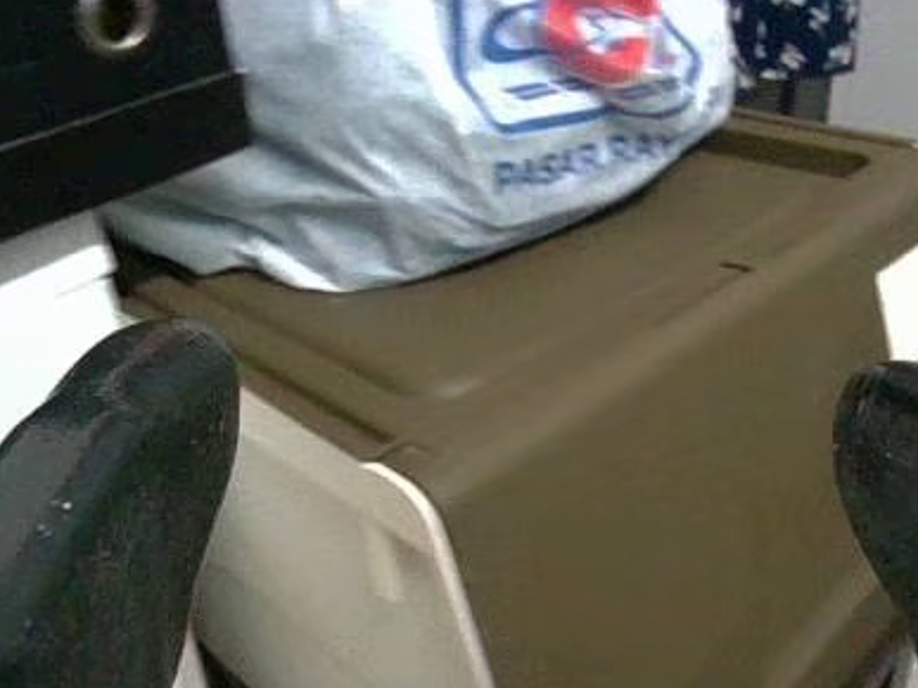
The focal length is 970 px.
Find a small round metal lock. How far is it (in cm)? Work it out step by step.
Position in the image: (117, 8)
Opposite edges: (74, 16), (155, 16)
Apparent span = 155 - 74 = 81 px
Actual span ≈ 2.6 cm
Depth = focal length · actual span / apparent span = 970 · 2.6 / 81 = 31.1 cm
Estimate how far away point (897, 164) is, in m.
0.48
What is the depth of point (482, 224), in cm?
42.3
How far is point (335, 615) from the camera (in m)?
0.37
